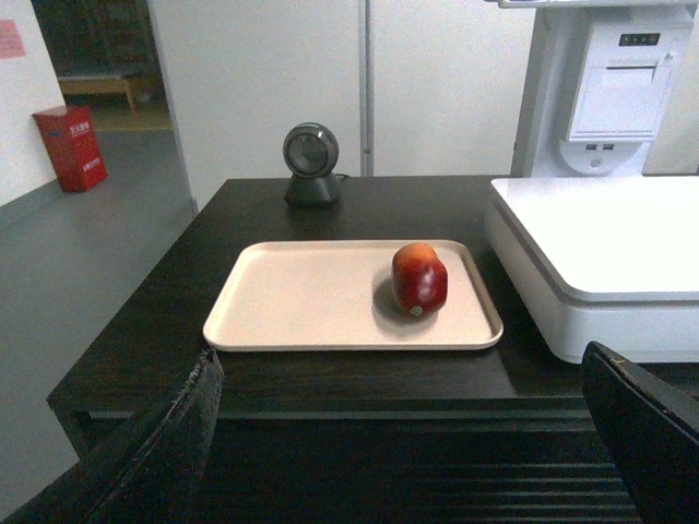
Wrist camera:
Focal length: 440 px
How much reach is still needed along the approach axis to get level with the scale seen at <583, 292> in m? Roughly is fine.
Answer:
About 0.22 m, forward only.
How far must I translate sideways so my jaws align with the scale seen at <583, 292> in m? Roughly is fine.
Answer:
0.17 m to the right, approximately.
